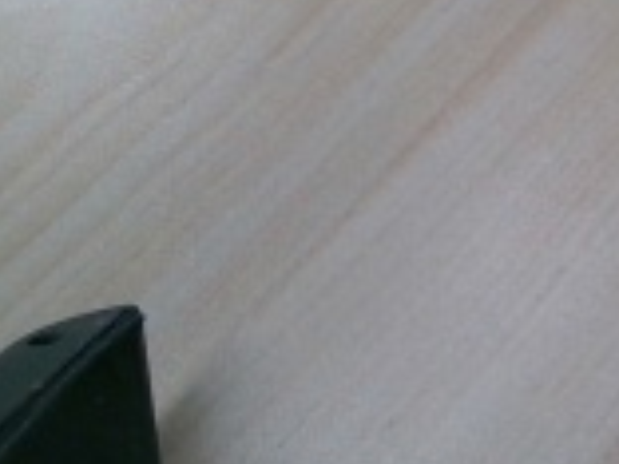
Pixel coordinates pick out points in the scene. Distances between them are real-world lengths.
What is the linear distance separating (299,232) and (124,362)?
0.037 metres

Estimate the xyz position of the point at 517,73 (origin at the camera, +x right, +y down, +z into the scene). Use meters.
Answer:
(0.031, -0.024, 0.127)

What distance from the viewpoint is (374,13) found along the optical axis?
0.449 feet

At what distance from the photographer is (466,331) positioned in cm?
10.6

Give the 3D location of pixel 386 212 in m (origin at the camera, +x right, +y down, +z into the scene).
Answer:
(0.011, -0.003, 0.117)

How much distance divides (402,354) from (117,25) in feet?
0.236

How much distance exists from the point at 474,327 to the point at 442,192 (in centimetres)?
2.1

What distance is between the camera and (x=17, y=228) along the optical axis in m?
0.124

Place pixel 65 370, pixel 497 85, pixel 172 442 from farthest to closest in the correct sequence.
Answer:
1. pixel 497 85
2. pixel 172 442
3. pixel 65 370

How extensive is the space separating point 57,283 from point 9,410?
4.8cm

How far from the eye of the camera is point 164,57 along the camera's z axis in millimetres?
137

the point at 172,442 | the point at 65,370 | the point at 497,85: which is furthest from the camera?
the point at 497,85

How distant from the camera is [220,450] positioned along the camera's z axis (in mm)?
103

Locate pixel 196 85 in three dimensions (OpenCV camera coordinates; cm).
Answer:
(-1.6, -2.2, 13.4)

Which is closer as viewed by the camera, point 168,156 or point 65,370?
point 65,370

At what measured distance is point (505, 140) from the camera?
0.396 ft

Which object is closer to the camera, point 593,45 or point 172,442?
point 172,442

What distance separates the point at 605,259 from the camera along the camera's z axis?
0.109 m

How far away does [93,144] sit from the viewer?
0.427 ft

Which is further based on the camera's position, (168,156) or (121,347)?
(168,156)

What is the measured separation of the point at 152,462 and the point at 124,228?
0.116 ft

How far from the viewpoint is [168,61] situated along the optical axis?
0.137 meters
